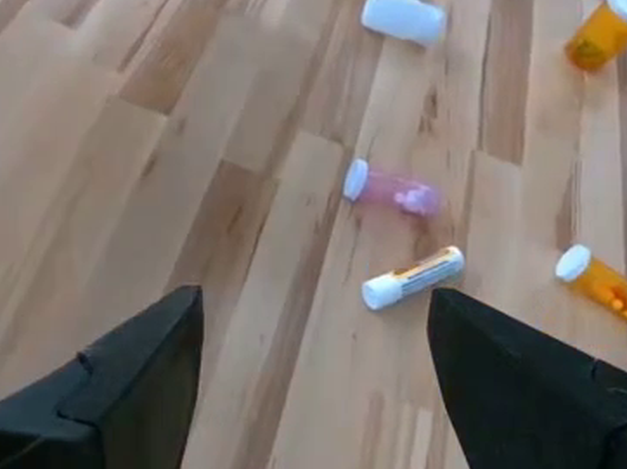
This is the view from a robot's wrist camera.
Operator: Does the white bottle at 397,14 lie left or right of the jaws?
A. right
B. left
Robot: A
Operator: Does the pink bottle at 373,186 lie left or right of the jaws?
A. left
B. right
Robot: B
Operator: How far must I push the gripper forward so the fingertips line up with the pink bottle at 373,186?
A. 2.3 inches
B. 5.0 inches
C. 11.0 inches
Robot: C
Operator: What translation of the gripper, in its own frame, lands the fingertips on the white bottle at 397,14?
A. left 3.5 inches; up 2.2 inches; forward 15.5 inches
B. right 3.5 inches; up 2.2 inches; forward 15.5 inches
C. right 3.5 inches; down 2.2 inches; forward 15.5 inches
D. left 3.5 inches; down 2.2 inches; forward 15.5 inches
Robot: B
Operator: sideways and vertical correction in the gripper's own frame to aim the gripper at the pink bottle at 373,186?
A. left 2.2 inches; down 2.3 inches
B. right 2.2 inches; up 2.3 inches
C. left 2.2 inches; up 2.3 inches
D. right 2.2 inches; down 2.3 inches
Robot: D
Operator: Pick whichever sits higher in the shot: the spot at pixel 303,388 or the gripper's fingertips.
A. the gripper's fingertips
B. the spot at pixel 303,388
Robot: A
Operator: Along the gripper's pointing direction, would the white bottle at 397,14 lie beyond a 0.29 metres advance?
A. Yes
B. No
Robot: A
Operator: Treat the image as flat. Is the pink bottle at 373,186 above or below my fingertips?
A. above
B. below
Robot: A
